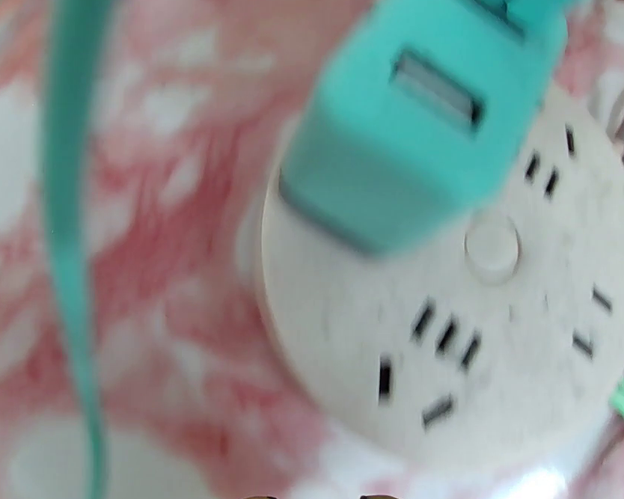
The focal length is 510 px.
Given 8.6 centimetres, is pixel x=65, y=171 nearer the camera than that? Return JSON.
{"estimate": false}
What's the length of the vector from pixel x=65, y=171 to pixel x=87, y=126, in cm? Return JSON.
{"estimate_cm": 1.4}
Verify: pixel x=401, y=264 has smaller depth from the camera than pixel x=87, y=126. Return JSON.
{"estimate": true}
